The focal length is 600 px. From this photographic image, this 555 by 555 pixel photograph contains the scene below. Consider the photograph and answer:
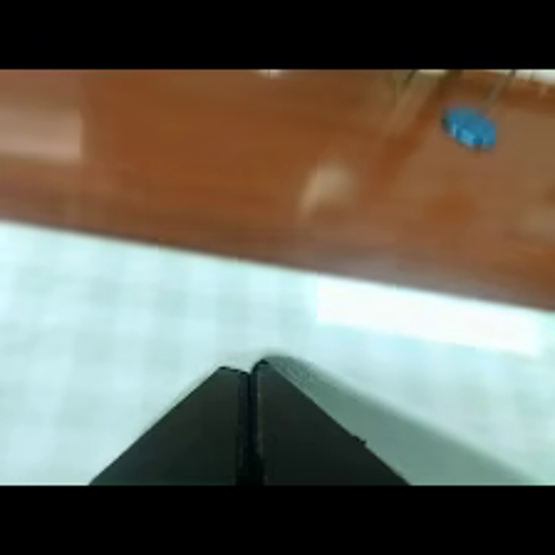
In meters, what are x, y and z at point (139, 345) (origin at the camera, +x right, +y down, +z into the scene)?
(-0.131, 0.065, 0.657)

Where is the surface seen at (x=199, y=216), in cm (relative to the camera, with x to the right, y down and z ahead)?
(-7.7, -9.1, 77.1)

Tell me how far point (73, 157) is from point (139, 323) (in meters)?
0.257

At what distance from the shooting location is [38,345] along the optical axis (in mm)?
625

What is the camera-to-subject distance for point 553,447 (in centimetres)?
71.6

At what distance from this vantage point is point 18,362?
1.998 ft

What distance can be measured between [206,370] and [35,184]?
1.046ft

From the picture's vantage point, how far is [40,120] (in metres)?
0.796

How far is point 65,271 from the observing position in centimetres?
68.3

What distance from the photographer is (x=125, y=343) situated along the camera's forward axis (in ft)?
2.145

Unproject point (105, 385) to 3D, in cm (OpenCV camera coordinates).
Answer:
(-16.0, 10.3, 62.2)

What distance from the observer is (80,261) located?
0.695 meters

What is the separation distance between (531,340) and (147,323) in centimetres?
51.6

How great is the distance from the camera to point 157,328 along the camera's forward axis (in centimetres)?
67.4

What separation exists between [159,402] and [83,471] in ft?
0.336

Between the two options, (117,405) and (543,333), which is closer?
(117,405)

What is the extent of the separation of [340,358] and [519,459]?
236 mm

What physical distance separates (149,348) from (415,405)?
316mm

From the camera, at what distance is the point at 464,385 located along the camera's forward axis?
2.420 ft

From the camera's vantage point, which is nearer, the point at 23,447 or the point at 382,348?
the point at 23,447
